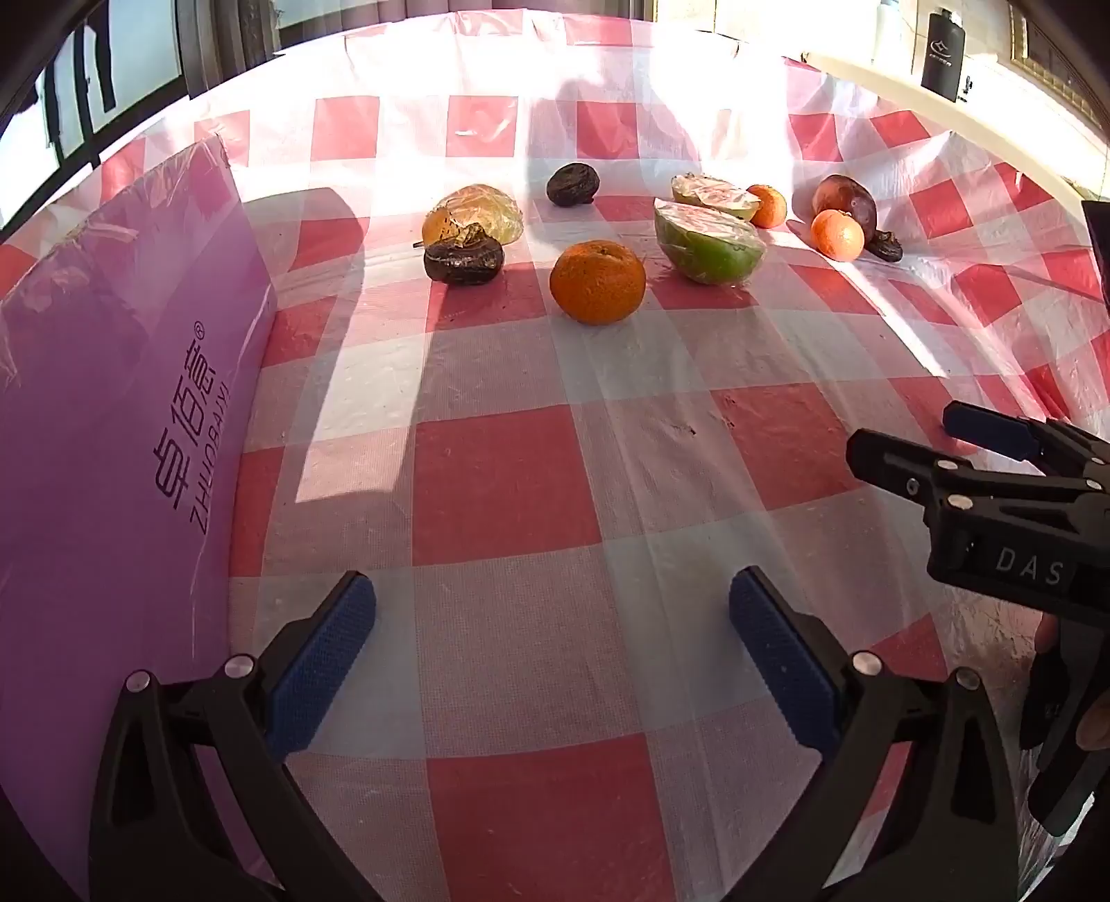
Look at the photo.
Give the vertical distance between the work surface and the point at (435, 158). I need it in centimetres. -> The point at (435, 158) is 3.8 cm above the work surface.
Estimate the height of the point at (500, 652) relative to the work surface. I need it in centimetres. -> Measured up from the work surface, the point at (500, 652) is at 0.0 cm.
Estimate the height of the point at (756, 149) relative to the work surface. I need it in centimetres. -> Relative to the work surface, the height of the point at (756, 149) is 4.9 cm.
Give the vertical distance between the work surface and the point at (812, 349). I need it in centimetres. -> Relative to the work surface, the height of the point at (812, 349) is 0.0 cm.
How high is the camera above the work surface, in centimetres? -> The lens's height over the work surface is 11.4 cm.
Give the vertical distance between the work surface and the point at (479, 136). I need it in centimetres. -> The point at (479, 136) is 5.0 cm above the work surface.
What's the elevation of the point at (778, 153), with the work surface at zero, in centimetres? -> Relative to the work surface, the height of the point at (778, 153) is 5.0 cm.
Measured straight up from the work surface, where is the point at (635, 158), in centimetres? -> The point at (635, 158) is 2.4 cm above the work surface.
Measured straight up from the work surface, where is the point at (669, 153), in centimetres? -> Relative to the work surface, the height of the point at (669, 153) is 3.0 cm.
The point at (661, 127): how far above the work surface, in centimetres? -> Relative to the work surface, the height of the point at (661, 127) is 5.4 cm.
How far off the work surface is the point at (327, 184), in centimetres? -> The point at (327, 184) is 3.9 cm above the work surface.
